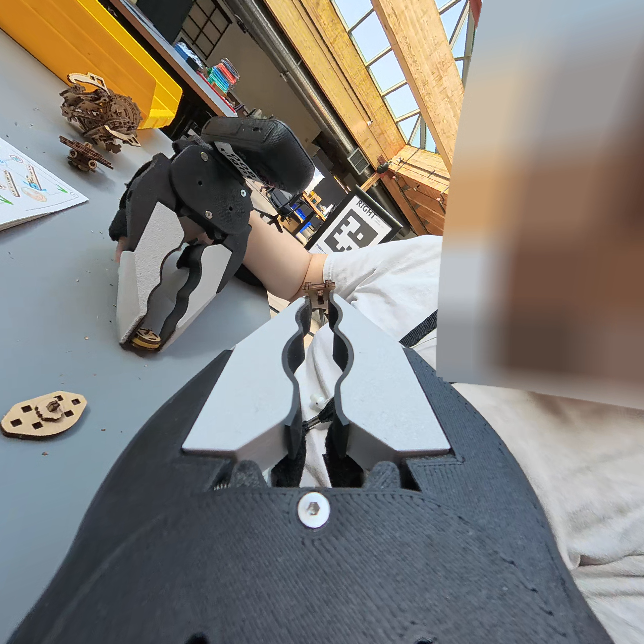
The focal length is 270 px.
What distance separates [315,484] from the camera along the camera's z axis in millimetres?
262

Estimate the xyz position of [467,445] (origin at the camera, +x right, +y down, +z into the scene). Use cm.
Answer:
(3.5, 3.0, 6.5)

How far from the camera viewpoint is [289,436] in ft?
0.237

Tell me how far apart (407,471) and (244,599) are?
3.8 cm

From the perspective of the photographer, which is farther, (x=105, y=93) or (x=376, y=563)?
(x=105, y=93)

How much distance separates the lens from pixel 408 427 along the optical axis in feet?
0.226

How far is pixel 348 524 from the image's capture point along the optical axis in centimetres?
4.8

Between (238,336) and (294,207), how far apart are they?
4622mm

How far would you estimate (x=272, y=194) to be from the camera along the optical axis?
4049mm

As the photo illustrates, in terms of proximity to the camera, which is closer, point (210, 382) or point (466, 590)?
point (466, 590)

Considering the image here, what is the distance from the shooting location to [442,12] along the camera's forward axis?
4.537 meters

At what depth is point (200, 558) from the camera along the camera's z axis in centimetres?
4.4

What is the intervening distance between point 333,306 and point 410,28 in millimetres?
5000

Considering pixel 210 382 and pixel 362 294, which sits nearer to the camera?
pixel 210 382

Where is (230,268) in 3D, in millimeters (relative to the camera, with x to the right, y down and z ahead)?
(-83, -48, 243)

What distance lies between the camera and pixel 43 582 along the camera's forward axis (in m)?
0.105

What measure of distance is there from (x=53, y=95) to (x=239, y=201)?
1.201 feet
